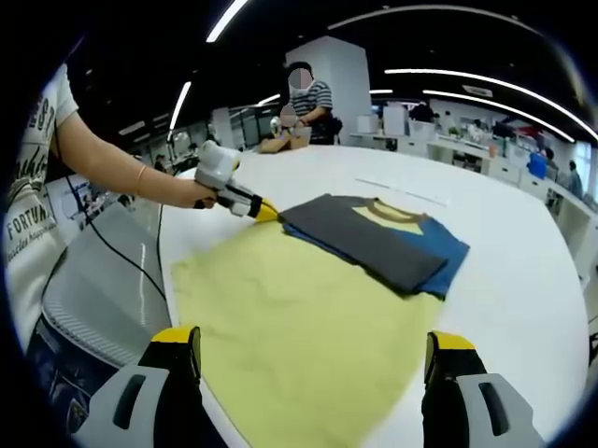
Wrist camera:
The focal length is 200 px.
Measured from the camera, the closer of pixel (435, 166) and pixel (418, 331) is pixel (418, 331).
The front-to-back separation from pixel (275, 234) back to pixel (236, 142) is 4403 millimeters.
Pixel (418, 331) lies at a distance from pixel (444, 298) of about 59 millimeters.
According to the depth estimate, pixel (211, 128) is 4225 millimeters from the camera.
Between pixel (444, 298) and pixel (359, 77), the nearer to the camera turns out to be pixel (444, 298).
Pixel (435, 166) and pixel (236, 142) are 5372 millimeters apart.
